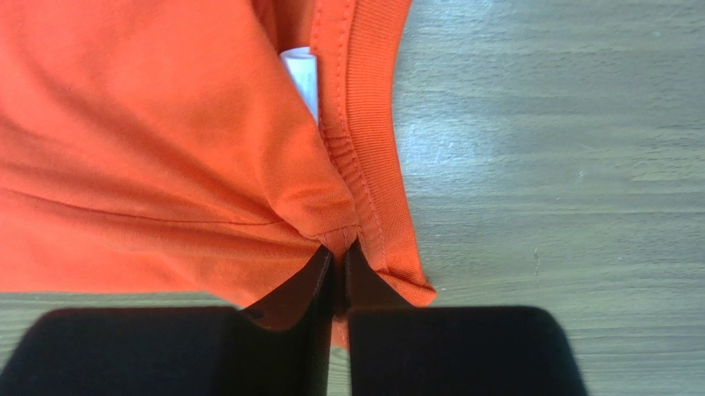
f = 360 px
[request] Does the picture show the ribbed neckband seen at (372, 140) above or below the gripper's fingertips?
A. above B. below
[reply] A. above
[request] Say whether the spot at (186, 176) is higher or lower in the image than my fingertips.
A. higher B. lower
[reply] A. higher
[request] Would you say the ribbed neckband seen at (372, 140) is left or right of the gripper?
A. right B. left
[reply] A. right
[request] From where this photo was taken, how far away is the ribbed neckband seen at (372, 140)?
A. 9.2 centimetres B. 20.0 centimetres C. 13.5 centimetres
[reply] C. 13.5 centimetres
